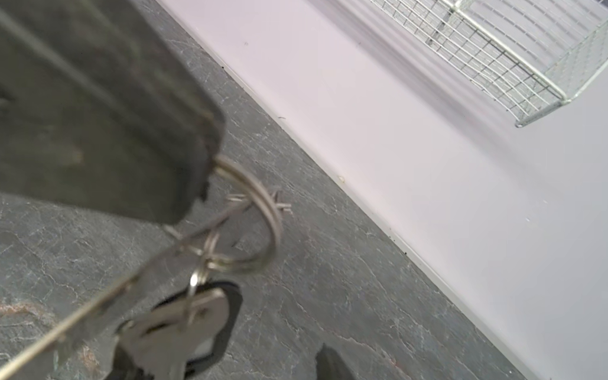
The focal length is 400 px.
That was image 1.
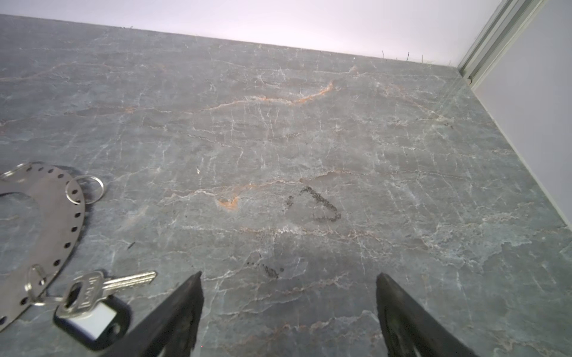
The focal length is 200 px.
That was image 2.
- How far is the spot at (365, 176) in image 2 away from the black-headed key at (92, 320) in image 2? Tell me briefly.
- Estimated: 23.0 centimetres.
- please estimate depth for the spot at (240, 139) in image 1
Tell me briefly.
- 57.8 centimetres, roughly.
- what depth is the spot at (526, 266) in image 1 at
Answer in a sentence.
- I'd say 59.2 centimetres.
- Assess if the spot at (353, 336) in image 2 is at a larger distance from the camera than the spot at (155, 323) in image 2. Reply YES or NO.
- YES
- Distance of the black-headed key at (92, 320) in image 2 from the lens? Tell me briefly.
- About 12.8 centimetres.
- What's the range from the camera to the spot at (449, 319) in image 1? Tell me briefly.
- 59.5 centimetres, roughly.
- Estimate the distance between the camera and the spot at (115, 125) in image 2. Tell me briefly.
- Approximately 23.0 centimetres.
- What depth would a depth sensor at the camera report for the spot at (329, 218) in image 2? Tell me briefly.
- 17.3 centimetres, roughly.
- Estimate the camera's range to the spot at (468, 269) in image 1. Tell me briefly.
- 63.3 centimetres, roughly.
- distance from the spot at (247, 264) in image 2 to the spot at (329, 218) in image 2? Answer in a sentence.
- They're about 7.5 centimetres apart.
